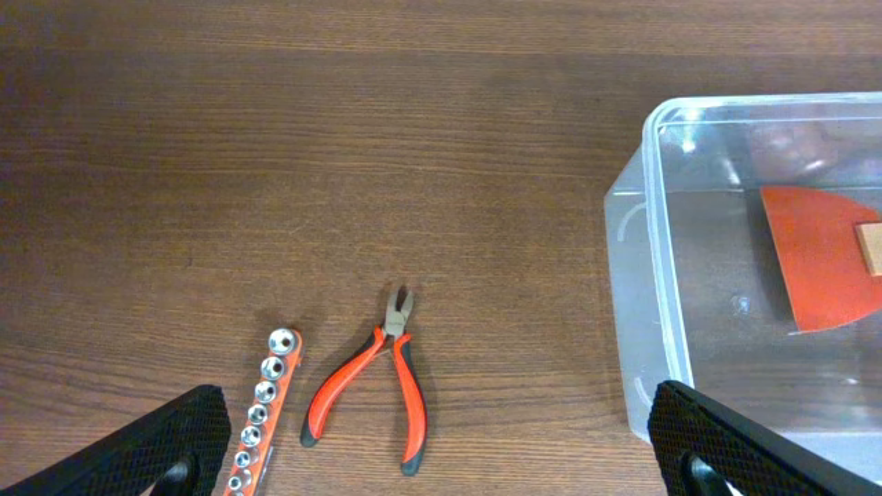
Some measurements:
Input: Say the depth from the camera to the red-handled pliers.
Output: 282 mm
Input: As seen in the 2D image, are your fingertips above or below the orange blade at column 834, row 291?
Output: below
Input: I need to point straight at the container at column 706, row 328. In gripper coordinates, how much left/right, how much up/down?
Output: right by 173 mm / down by 102 mm
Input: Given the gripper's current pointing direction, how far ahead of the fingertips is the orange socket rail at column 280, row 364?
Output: 142 mm
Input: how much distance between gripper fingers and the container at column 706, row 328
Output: 261 mm
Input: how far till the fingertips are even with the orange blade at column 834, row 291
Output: 172 mm
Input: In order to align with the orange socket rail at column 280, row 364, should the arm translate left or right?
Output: left
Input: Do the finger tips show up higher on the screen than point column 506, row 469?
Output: yes
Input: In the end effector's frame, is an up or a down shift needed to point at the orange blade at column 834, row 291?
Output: down
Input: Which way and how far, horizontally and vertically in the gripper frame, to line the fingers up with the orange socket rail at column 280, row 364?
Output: left by 98 mm / down by 110 mm
